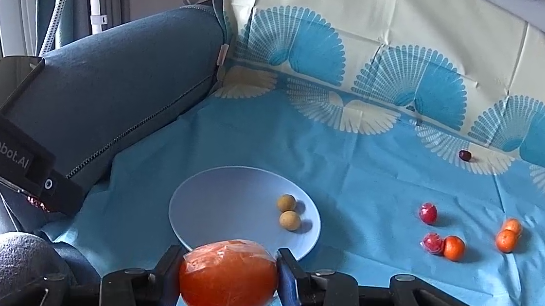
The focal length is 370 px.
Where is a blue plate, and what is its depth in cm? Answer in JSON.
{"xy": [221, 203], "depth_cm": 50.0}
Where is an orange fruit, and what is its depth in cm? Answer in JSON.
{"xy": [453, 245], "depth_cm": 43.4}
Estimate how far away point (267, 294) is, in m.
0.120
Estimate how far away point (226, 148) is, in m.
0.625
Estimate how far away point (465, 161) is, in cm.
64.7
